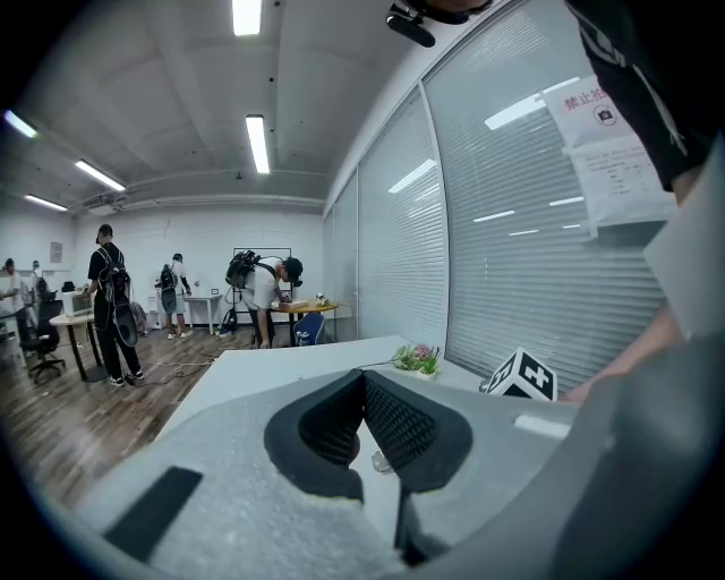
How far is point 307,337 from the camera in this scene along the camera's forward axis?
1.29 m

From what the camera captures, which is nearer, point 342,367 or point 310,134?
point 342,367

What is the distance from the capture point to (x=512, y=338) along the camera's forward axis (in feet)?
1.49

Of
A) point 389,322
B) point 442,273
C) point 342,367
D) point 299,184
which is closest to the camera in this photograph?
point 342,367

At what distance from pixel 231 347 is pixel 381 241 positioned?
9.315 ft

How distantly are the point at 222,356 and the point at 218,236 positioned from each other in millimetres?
3744

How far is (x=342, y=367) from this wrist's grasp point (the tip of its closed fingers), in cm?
62.3

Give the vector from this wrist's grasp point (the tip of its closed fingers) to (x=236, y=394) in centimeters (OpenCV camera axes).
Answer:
(-41.3, 29.2, 30.9)

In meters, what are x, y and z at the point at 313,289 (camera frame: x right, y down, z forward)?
(-1.133, 0.061, 3.788)

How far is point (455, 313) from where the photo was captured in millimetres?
674

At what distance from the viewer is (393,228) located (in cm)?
109.8

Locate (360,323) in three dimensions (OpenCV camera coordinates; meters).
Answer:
(-0.025, 0.365, 1.677)

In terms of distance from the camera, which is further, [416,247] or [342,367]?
[416,247]

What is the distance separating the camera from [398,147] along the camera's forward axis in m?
0.99

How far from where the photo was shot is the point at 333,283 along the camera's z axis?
9.148 feet

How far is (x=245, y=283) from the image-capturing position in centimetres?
158.5

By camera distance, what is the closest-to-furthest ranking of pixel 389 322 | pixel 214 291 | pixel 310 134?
pixel 389 322 → pixel 310 134 → pixel 214 291

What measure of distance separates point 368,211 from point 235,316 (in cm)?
350.0

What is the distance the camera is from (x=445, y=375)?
0.57 meters

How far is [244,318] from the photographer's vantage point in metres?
3.31

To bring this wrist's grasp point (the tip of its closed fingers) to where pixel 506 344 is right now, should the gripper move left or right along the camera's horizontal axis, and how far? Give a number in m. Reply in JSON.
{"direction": "right", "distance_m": 0.484}

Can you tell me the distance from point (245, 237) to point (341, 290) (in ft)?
8.92

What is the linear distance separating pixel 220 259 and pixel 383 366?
4.08 metres

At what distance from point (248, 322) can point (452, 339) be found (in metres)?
4.00

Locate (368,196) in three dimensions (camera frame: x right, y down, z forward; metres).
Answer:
(0.050, -0.827, 1.461)

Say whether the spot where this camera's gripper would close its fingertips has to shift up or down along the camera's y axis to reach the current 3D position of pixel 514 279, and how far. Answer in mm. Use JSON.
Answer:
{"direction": "up", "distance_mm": 78}

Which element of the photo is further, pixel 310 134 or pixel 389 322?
pixel 310 134
